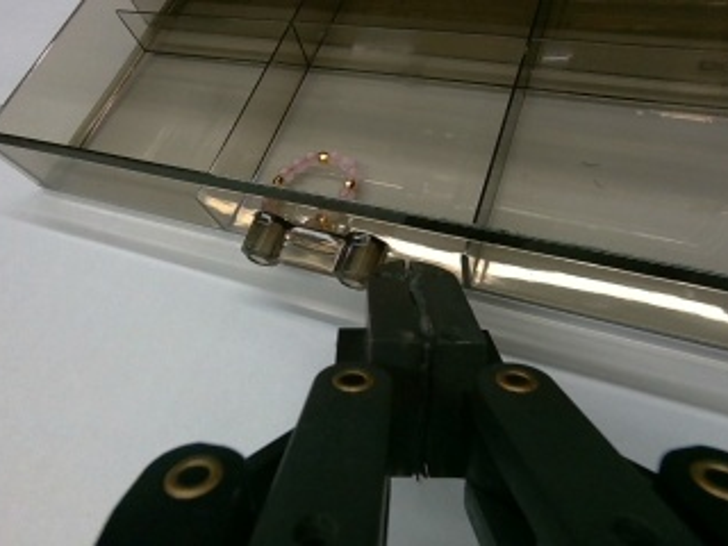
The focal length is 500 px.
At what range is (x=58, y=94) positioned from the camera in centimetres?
16.2

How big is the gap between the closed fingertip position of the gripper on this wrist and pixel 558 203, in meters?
0.050

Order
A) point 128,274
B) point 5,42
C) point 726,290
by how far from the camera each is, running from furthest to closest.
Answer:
point 5,42 → point 128,274 → point 726,290

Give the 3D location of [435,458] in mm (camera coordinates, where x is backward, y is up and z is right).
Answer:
(-67, -25, 10)

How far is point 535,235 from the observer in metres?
0.125

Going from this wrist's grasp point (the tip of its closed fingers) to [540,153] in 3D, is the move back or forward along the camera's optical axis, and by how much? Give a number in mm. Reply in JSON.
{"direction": "forward", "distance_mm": 23}

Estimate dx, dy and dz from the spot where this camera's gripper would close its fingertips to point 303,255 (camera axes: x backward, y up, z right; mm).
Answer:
(-5, 10, -23)

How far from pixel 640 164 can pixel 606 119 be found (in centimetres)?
1.7

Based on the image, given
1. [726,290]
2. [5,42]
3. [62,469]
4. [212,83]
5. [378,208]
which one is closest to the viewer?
[726,290]

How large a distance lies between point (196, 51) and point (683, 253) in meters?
0.176

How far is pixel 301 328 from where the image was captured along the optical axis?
12.6 centimetres

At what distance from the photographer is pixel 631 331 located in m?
0.110

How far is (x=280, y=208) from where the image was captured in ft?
0.374

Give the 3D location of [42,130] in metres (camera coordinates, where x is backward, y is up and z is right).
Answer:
(-0.160, 0.046, -0.105)

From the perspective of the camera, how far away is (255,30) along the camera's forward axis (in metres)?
0.182

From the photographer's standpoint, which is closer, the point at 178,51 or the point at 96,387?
the point at 96,387

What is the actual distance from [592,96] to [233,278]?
0.114m

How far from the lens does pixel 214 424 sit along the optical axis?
11.9 centimetres

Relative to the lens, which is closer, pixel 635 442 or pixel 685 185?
pixel 635 442

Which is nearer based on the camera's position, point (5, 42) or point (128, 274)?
point (128, 274)

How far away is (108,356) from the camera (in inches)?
5.28

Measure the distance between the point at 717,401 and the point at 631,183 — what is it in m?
0.056

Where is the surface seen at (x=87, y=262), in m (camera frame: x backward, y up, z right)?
(-0.151, 0.003, -0.085)

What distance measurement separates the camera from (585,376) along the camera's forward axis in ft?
0.351

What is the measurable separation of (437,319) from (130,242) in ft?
0.388

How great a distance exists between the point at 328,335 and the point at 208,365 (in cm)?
3.2

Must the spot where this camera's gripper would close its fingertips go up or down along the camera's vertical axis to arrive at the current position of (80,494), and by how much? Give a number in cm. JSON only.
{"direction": "down", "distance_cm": 4.7}
